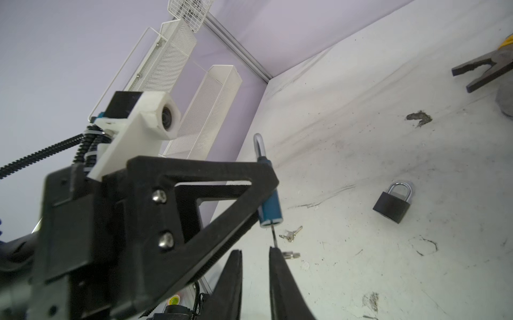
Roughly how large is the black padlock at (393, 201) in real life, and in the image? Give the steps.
True size ≈ 5.2 cm
Endpoints: (385, 216), (405, 182)
Size in the image = √((405 - 385)² + (216 - 182)²) = 39 px
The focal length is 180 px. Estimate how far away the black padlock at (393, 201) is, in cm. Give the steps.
Distance from the camera = focal length · true size / size in the image = 180 · 5.2 / 39 = 24.0 cm
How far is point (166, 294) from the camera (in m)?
0.075
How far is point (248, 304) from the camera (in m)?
0.358
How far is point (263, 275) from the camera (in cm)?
36.1
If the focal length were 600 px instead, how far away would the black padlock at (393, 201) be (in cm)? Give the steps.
Distance from the camera = focal length · true size / size in the image = 600 · 5.2 / 39 = 80.0 cm
